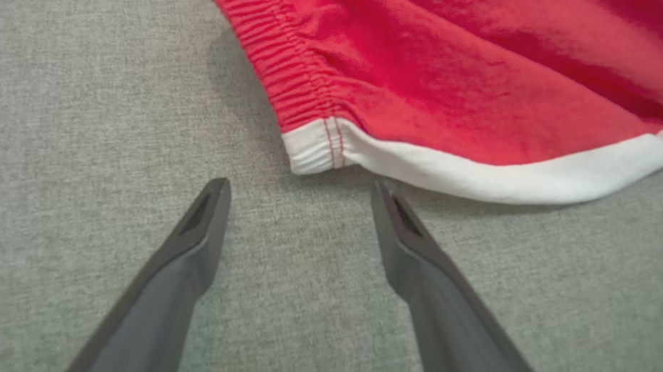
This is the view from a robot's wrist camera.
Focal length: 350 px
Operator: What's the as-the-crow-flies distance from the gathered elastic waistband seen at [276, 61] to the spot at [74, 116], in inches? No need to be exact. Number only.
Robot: 3
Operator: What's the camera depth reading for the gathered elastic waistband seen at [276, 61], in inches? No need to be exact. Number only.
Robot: 4
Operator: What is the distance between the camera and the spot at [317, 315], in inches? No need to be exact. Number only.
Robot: 4
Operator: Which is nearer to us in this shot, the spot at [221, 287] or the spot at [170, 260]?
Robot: spot at [170, 260]
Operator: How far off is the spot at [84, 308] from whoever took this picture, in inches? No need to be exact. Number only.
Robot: 4
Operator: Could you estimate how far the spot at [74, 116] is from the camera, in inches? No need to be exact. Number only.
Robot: 4
